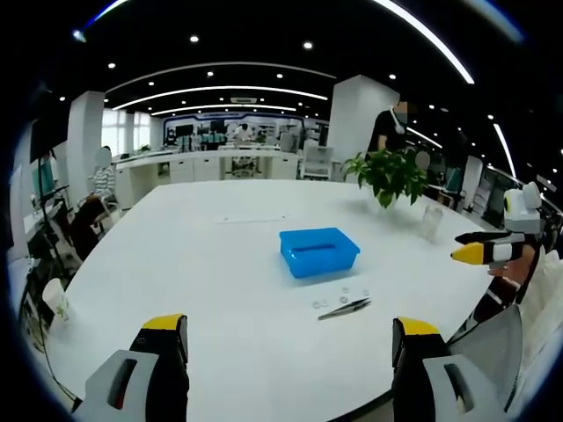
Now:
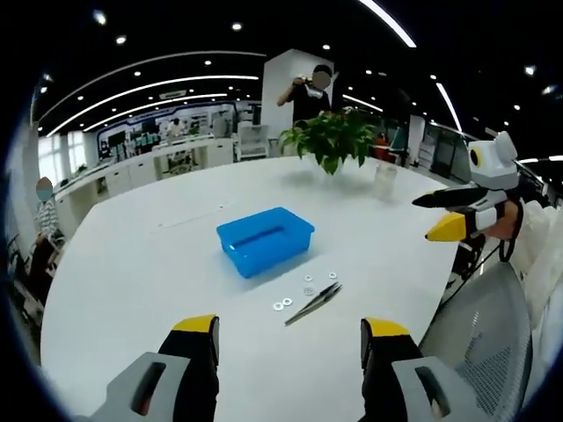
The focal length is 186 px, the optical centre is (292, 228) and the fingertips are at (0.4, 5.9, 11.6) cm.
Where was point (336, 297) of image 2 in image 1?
[364, 309]
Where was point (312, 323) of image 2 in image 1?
[342, 325]
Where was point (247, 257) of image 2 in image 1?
[300, 262]
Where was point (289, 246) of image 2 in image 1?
[336, 261]
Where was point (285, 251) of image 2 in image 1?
[332, 265]
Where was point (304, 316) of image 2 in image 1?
[335, 317]
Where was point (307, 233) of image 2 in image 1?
[353, 253]
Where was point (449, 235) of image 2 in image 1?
[470, 258]
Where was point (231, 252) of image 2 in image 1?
[288, 256]
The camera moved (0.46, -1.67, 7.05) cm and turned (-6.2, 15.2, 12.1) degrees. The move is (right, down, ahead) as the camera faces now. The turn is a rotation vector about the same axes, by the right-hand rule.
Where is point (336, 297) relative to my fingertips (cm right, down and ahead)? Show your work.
Same point in image 1: (364, 309)
Lens distortion: too large to triangulate
Estimated depth ≈ 28.7 cm
Right of the camera ≈ 7.3 cm
Down from the camera ≈ 11.4 cm
Offset = (right, down, depth) - fingertips = (7.3, 11.4, 28.7) - (0.4, 5.9, 11.6) = (6.9, 5.5, 17.1) cm
Between the fingers? no
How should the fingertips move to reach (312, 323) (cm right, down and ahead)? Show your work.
Same point in image 1: (342, 325)
Lens distortion: large, but it has little effect on this depth
Without the rotation = (342, 325) rotated by (6.2, -15.2, -12.1) degrees = (306, 291)
Parallax in y = 291 - 323 = -32 px
Pixels from centre = 291 - 228 = 63 px
Depth = (focal length * move down - pixels from centre * move ahead) / parallax = (186 * (-1.67) - 63 * 7.05) / (-32) = (-310.62 - 444.15) / (-32) = -754.77 / (-32) = 23.6 cm
Right of the camera ≈ 2.8 cm
Down from the camera ≈ 13.2 cm
Offset = (right, down, depth) - fingertips = (2.8, 13.2, 23.6) - (0.4, 5.9, 11.6) = (2.4, 7.3, 12.0) cm
Between the fingers? no
